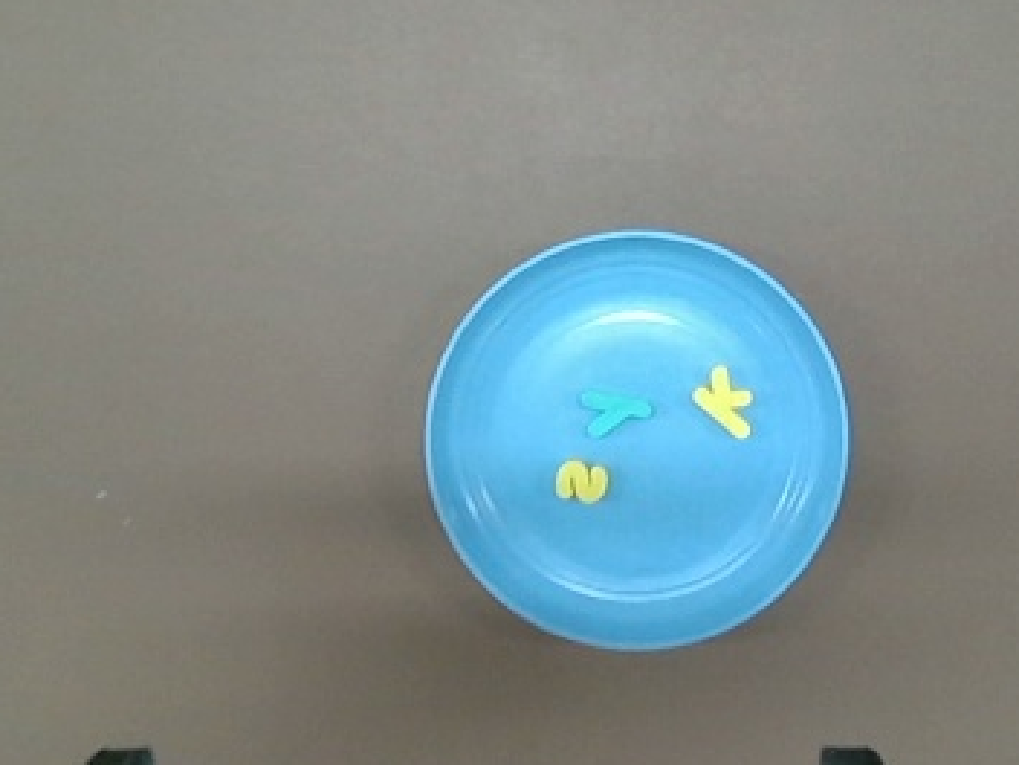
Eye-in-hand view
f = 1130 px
Q: Measure the width of the blue plate at (641,415) from the image.
A) 0.61 m
B) 0.29 m
C) 0.20 m
D) 0.42 m
A: C)
